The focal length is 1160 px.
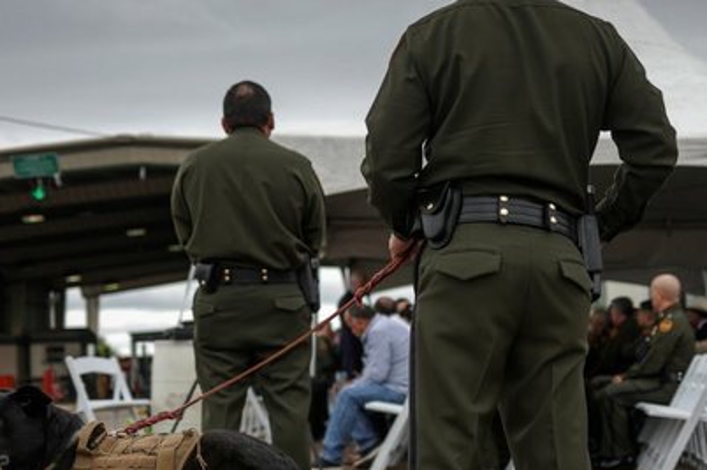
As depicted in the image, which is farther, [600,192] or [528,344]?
[600,192]

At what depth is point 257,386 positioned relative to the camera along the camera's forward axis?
222 inches

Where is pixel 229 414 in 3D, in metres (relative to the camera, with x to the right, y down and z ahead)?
(-0.58, 0.84, 5.40)

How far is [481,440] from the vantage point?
3.27 m

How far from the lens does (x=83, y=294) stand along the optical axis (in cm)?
6476

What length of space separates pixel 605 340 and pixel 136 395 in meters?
23.9

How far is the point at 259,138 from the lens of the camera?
565cm

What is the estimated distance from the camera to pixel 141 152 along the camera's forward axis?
27194 millimetres

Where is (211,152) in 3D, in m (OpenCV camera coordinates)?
(-0.67, -0.39, 5.58)

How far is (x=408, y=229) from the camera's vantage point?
3.43 m

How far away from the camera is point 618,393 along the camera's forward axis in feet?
31.1

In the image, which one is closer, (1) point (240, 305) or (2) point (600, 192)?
(1) point (240, 305)

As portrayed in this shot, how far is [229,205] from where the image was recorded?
5.45 m

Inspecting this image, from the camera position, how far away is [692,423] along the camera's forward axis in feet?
25.9

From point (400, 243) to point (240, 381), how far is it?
2.05 meters

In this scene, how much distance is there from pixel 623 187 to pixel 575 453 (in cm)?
81

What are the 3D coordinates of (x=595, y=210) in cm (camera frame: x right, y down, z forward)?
(73, -7, 352)

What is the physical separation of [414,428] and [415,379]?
15 centimetres

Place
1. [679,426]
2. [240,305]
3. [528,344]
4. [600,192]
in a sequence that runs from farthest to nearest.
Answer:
[600,192] → [679,426] → [240,305] → [528,344]

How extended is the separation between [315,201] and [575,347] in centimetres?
260

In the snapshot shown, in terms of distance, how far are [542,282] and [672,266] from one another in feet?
43.4

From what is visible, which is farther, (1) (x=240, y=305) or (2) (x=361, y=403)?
(2) (x=361, y=403)

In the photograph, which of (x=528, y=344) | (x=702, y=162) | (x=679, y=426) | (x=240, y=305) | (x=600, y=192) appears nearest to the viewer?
(x=528, y=344)
